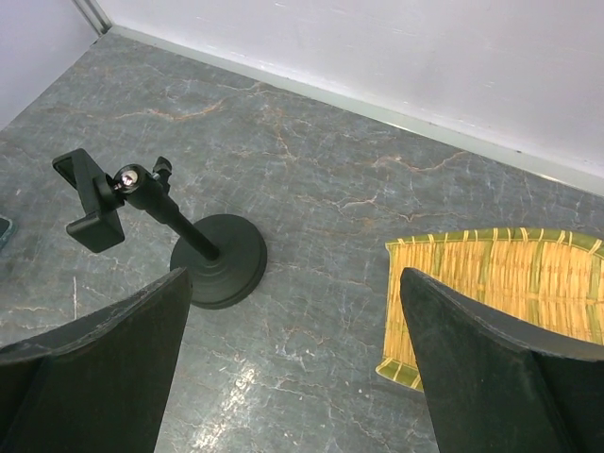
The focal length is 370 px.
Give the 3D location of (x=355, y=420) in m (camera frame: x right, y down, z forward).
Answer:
(0.049, 0.172, 0.325)

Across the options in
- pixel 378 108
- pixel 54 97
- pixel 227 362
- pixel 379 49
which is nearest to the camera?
pixel 227 362

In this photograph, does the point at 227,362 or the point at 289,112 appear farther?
the point at 289,112

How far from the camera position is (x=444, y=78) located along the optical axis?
412mm

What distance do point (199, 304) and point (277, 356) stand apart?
0.103 metres

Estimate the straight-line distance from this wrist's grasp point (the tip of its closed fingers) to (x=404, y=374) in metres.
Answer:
0.207

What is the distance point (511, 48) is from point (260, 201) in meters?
0.301

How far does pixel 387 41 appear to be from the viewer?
16.25 inches

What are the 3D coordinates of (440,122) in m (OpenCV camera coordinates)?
(0.174, -0.131, 0.458)

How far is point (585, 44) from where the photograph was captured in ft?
1.010

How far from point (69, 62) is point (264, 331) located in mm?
694

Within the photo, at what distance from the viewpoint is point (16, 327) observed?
0.435 m

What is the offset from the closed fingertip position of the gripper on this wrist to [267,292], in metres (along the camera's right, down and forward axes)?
(-0.033, 0.049, 0.247)

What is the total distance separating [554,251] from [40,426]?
387 mm

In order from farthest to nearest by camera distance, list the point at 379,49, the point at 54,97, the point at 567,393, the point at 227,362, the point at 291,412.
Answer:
the point at 54,97, the point at 379,49, the point at 227,362, the point at 291,412, the point at 567,393

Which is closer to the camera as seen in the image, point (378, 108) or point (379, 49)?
point (379, 49)

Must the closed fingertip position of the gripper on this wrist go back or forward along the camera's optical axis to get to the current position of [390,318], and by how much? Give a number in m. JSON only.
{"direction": "forward", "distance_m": 0.185}

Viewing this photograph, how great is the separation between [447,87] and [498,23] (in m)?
0.091

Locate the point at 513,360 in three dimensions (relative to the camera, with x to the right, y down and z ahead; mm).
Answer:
(42, 26, 72)

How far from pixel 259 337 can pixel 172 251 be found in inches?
6.08

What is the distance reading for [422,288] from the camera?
0.125m

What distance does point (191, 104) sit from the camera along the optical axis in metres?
0.555

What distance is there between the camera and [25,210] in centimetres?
52.2

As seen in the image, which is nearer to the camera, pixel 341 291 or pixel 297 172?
pixel 341 291

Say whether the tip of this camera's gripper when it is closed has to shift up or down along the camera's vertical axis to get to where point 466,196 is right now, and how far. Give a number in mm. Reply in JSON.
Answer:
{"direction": "up", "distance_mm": 54}

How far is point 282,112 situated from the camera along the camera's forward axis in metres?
0.511

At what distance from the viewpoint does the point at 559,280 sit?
0.332m
